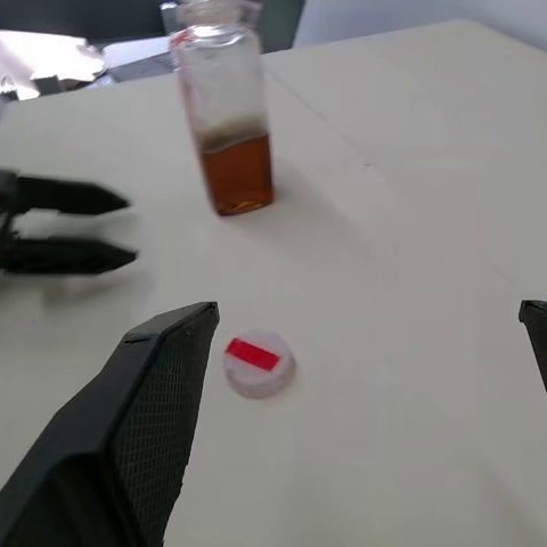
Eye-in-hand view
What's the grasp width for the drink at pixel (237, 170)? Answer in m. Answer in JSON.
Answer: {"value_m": 0.054}
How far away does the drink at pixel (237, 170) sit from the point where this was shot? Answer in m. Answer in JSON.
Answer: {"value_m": 0.365}
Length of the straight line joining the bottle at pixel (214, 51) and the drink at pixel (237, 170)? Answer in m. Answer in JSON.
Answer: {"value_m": 0.091}
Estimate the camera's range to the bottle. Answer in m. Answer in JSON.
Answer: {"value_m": 0.303}
